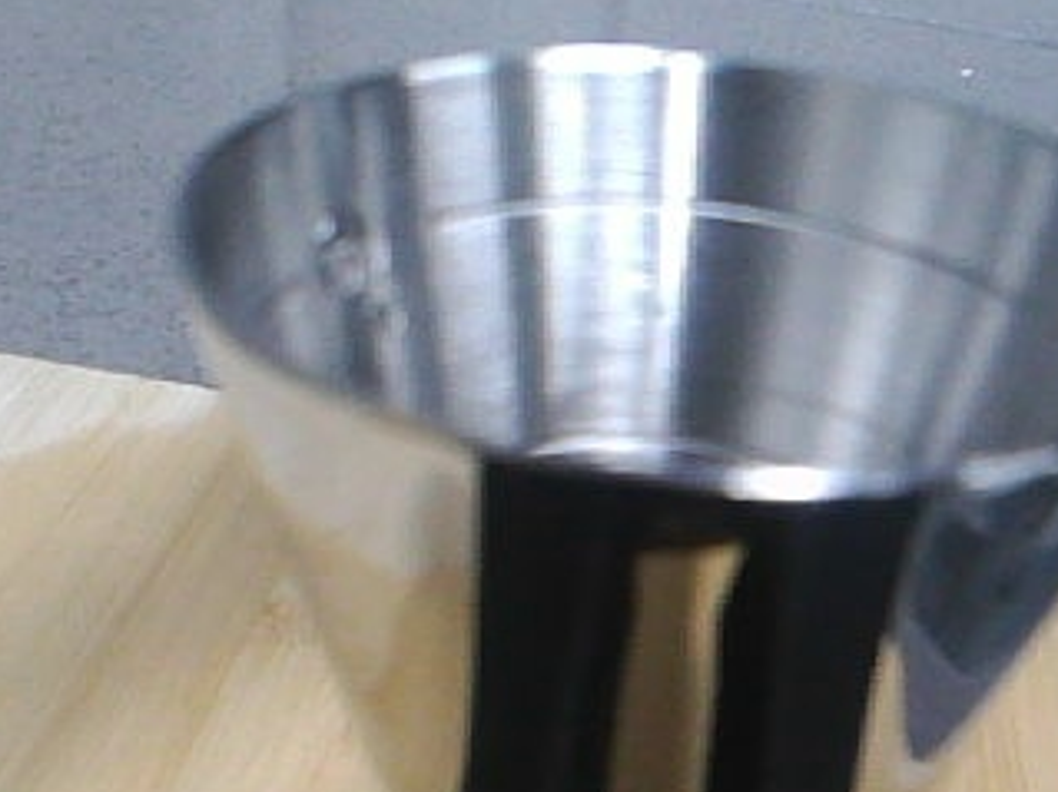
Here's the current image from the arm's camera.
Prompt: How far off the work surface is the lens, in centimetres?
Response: 18.2

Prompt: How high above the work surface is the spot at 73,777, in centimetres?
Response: 1.8

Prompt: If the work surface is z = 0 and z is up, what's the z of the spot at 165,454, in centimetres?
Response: 1.9

